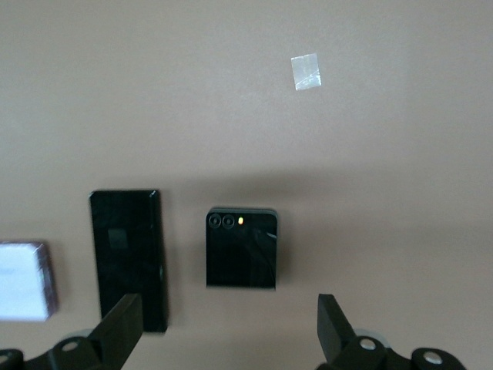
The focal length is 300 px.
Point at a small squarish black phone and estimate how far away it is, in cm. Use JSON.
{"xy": [241, 247], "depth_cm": 29.3}
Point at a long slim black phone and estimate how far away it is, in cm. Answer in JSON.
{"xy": [128, 257], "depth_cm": 31.3}
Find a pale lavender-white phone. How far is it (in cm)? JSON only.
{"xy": [25, 280], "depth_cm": 31.9}
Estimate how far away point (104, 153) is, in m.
0.306
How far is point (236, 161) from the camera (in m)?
0.300
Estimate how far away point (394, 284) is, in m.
0.314
